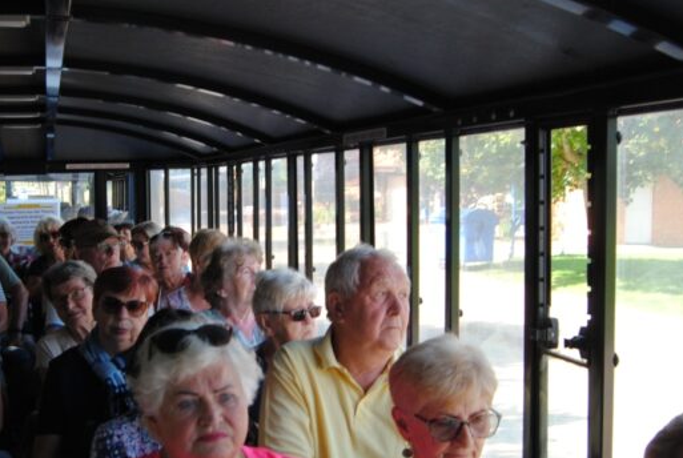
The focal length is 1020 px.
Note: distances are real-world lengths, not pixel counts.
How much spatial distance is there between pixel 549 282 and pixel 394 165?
2.50 meters

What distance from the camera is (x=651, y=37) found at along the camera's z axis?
13.2 ft

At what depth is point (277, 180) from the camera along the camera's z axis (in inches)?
466

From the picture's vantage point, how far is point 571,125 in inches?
208

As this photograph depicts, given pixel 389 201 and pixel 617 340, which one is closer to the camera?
pixel 617 340

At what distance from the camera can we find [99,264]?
23.5 feet

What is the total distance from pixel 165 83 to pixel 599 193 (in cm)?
504

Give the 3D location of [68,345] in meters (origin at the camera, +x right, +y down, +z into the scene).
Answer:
(-1.49, 0.63, 5.45)

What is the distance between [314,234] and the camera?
33.4ft

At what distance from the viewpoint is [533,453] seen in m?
5.74

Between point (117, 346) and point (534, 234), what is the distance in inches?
95.7

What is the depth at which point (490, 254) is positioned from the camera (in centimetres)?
628

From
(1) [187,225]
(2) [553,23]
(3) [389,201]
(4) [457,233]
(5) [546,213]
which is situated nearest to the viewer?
(2) [553,23]

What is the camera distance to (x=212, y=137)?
44.0 ft

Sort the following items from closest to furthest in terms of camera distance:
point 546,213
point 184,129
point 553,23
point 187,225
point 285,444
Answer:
1. point 285,444
2. point 553,23
3. point 546,213
4. point 184,129
5. point 187,225

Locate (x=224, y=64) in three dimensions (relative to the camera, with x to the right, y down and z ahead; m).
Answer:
(-0.91, -1.26, 7.89)

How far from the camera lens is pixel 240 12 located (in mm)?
5941

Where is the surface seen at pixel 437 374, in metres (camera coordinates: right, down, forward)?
(0.27, 0.41, 2.92)

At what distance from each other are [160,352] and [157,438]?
24cm

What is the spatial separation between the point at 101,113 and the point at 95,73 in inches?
153

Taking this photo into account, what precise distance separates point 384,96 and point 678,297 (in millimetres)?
3056

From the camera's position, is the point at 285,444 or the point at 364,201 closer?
the point at 285,444

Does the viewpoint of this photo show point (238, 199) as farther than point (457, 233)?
Yes
